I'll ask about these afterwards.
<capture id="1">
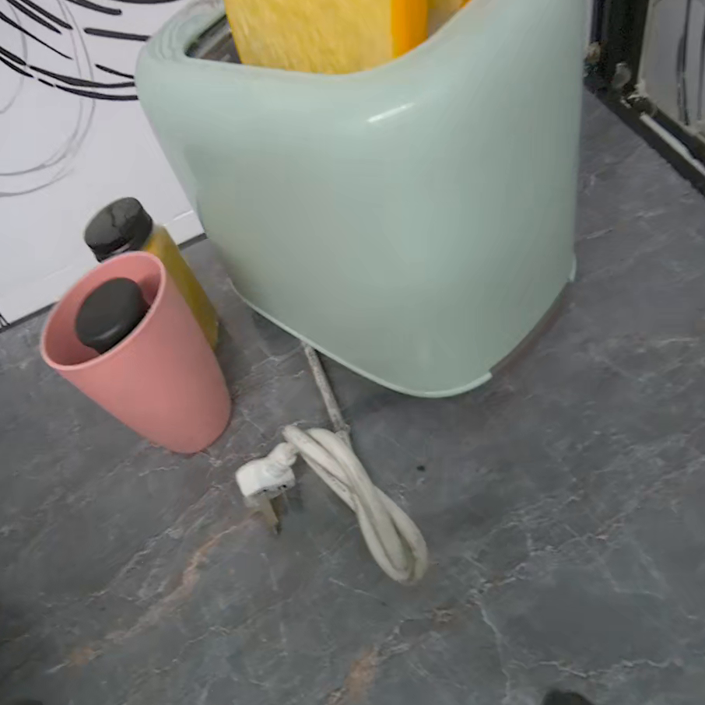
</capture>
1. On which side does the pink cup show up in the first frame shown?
left
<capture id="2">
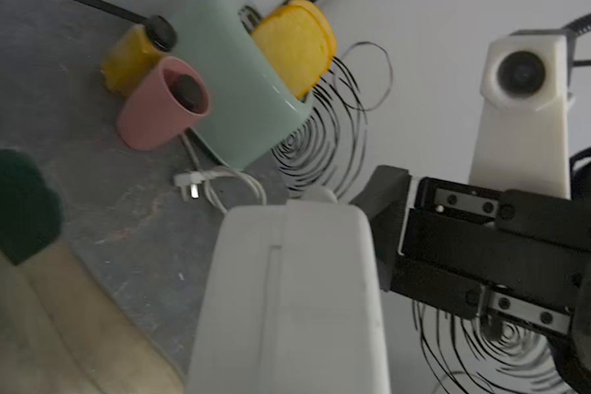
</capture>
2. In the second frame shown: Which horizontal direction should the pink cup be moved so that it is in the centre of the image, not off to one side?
right
